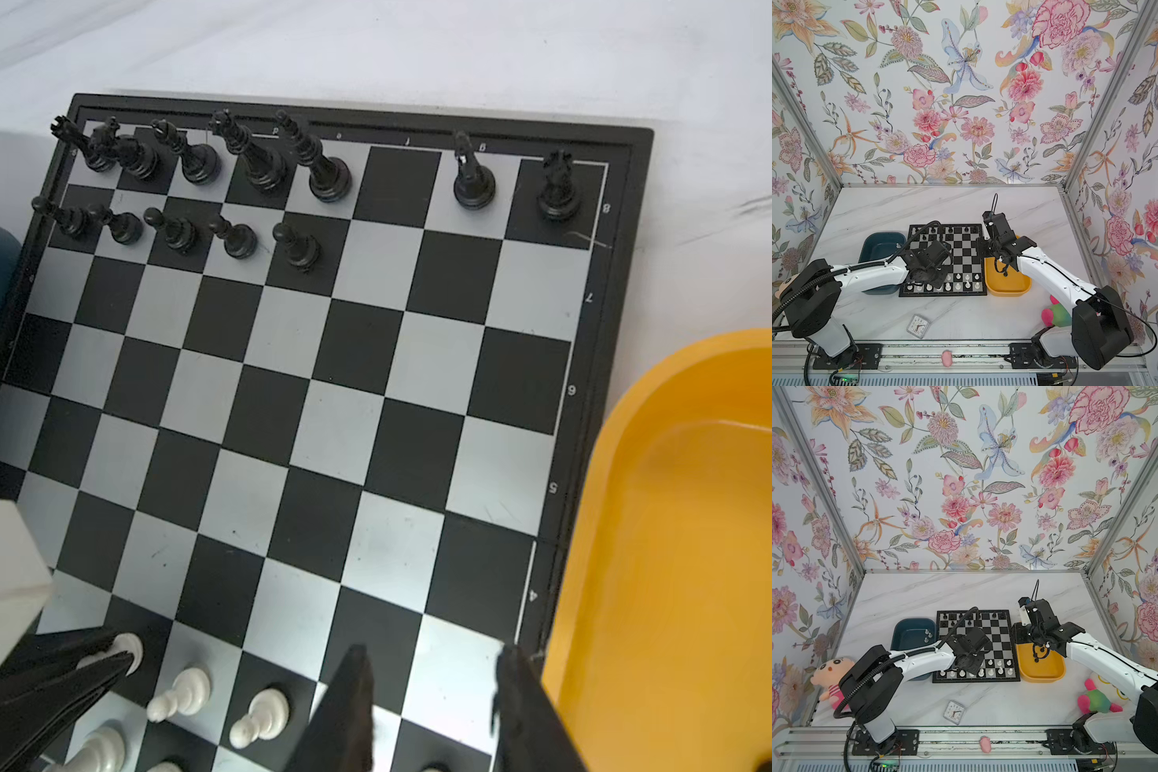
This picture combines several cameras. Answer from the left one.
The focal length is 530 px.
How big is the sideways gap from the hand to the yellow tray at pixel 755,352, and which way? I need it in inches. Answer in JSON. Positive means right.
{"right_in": 3.8}

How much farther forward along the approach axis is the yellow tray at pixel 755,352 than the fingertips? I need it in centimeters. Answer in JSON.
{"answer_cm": 7.5}

